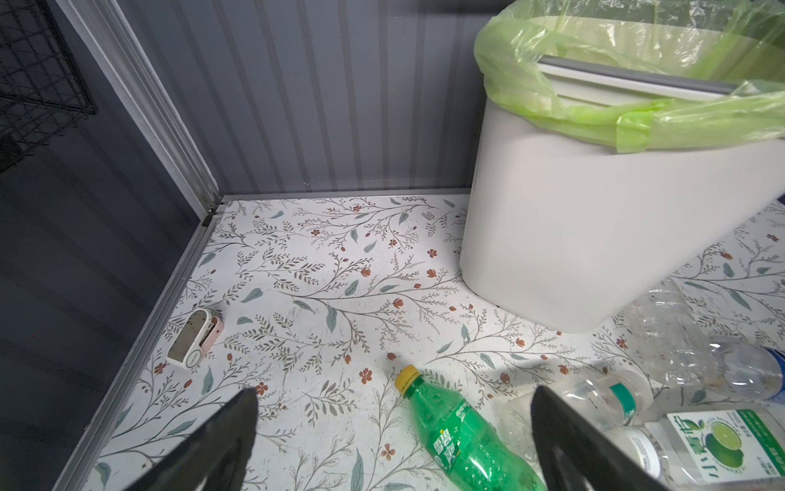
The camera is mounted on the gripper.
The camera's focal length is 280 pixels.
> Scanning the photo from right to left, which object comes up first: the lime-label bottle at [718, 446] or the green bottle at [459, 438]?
the lime-label bottle
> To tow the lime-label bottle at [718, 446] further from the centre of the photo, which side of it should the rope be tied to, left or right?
right
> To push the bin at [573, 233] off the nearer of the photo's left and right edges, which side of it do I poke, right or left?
left
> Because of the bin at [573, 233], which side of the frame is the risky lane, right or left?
right
